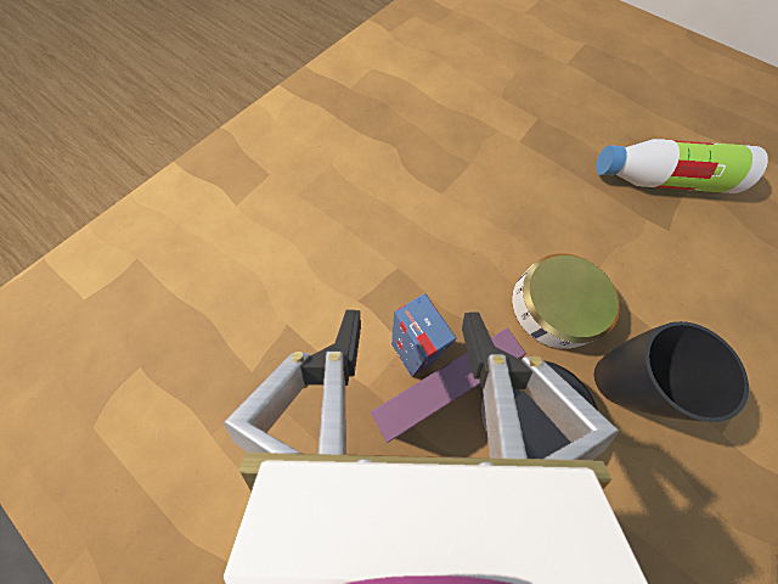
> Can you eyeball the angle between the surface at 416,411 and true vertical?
approx. 90°
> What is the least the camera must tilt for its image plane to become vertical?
approx. 69°
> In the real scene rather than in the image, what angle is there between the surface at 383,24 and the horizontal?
approx. 0°
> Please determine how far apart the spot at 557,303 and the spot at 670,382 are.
approx. 10.9 cm
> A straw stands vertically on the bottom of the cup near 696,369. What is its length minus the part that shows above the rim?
approx. 7.3 cm
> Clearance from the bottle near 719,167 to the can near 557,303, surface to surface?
approx. 12.1 cm
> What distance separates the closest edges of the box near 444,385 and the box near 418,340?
approx. 0.8 cm
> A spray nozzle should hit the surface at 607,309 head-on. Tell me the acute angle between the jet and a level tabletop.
approx. 90°
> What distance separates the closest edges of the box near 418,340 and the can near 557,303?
approx. 9.1 cm
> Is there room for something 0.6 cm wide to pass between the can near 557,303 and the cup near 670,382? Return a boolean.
true
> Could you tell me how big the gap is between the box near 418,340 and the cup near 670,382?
approx. 13.5 cm
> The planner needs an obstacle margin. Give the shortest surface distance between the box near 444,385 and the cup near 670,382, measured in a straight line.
approx. 7.9 cm
